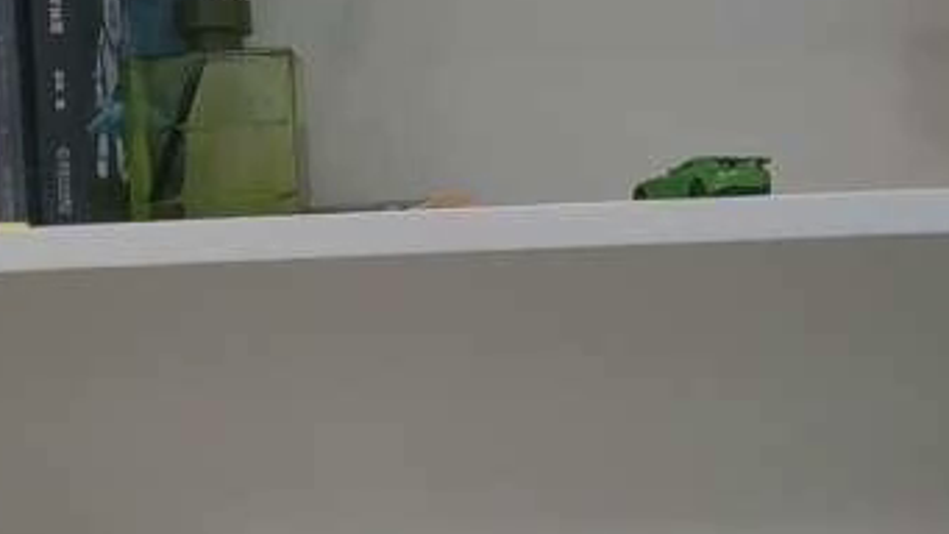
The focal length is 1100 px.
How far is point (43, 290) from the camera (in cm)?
70.5
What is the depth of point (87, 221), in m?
0.520
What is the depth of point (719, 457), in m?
0.711
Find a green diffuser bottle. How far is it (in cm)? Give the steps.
Location: (212, 123)
Endpoints: (127, 110), (299, 104)
Size in pixels = sqrt((299 - 127)^2 + (110 - 104)^2) = 172 px
True size: about 9.0 cm
Distance = focal length * true size / size in pixels = 1100 * 9.0 / 172 = 57.6 cm
